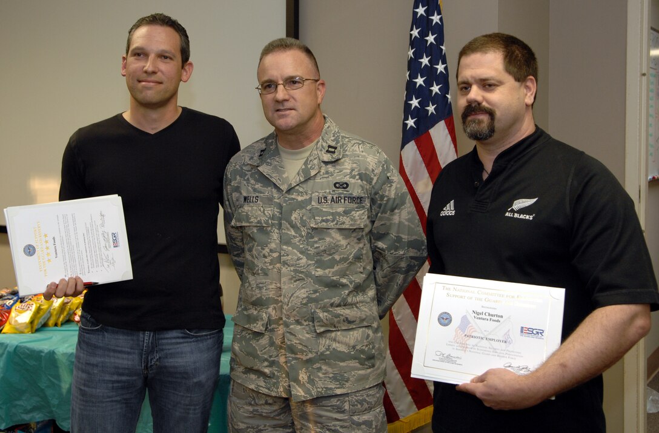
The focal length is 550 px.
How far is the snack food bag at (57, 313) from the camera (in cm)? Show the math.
Endpoints: (63, 297), (49, 327)
Actual size ≈ 16.0 cm
Size in pixels = √((63 - 49)² + (327 - 297)²) = 33 px
Depth = focal length × actual size / size in pixels = 550 × 16.0 / 33 = 266.7 cm
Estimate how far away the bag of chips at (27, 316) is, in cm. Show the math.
Endpoints: (1, 332), (52, 301)
Actual size ≈ 28.6 cm
Size in pixels = √((52 - 1)² + (332 - 301)²) = 60 px
Depth = focal length × actual size / size in pixels = 550 × 28.6 / 60 = 262.2 cm
